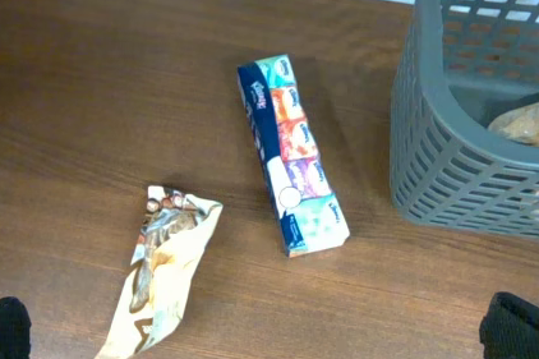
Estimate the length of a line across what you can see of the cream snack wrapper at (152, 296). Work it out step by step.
Actual size ≈ 18.2 cm
Opposite edges: (132, 356), (186, 195)
Size in the image = √((186 − 132)² + (356 − 195)²) = 170 px
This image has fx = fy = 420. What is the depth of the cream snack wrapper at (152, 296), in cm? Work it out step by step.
Distance = focal length × actual size / size in the image = 420 × 18.2 / 170 = 45.0 cm
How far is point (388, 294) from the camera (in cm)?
50.0
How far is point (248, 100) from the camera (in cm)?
55.1
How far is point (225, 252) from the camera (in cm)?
51.8
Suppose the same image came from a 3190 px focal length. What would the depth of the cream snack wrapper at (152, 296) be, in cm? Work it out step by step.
Distance = focal length × actual size / size in the image = 3190 × 18.2 / 170 = 341.5 cm
